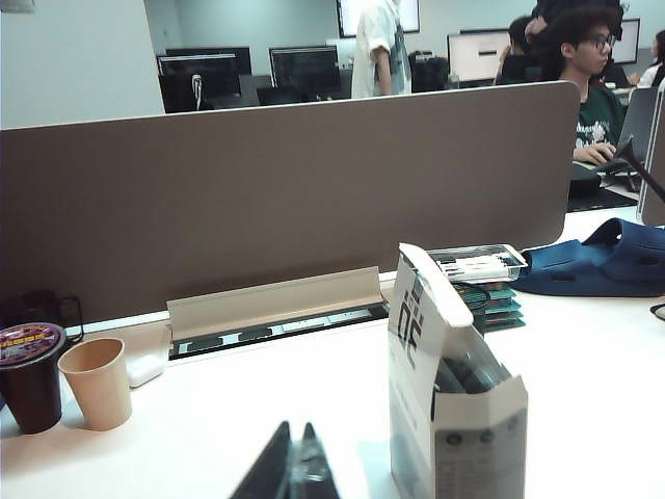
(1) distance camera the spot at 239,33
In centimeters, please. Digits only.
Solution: 459.7
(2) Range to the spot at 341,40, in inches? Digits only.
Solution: 168.4
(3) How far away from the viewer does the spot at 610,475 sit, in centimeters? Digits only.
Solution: 47.3
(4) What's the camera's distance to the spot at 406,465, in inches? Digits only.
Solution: 16.3
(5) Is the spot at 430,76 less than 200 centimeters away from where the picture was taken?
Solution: no
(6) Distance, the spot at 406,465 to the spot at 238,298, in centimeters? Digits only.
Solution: 46.9
